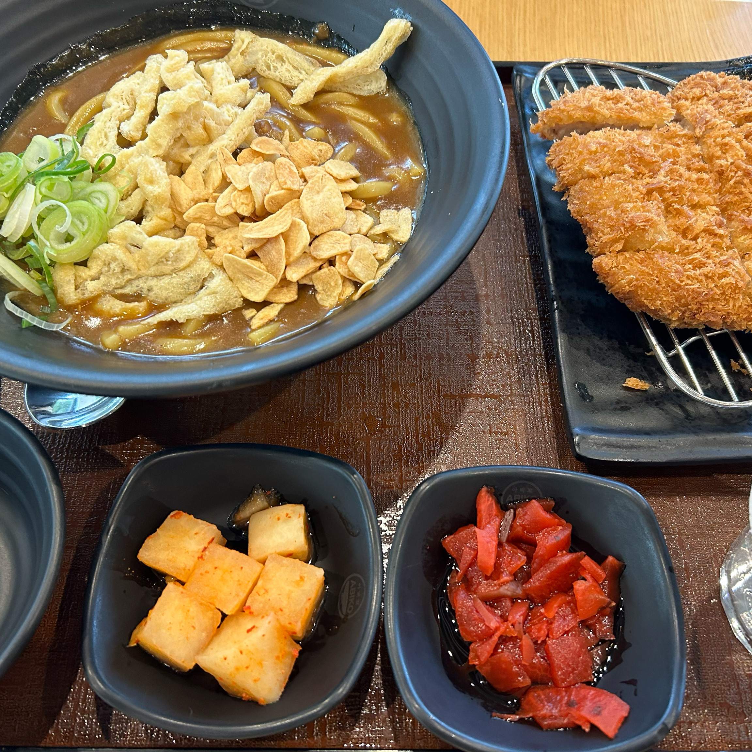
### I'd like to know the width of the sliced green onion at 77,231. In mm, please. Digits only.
20

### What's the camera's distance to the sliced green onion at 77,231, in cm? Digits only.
27.9

